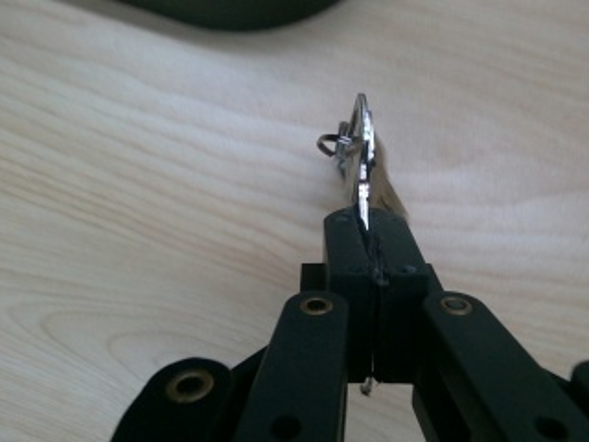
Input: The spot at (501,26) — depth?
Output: 17.1 cm
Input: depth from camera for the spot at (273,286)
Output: 17.2 cm
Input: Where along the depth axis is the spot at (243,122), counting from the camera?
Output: 17.8 cm
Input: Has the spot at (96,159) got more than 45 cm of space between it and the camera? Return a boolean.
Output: False
